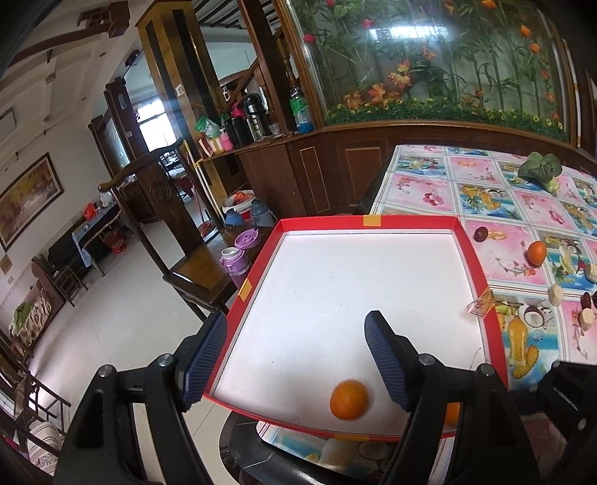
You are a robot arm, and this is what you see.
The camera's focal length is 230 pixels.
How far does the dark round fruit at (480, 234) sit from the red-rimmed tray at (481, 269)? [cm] Approximately 9.5 cm
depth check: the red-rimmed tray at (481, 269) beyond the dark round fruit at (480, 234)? No
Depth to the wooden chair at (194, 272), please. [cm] Approximately 87.5 cm
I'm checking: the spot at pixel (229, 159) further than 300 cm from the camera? No
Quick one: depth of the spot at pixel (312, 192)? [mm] Approximately 1584 mm
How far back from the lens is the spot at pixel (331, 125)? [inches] Approximately 51.8 in
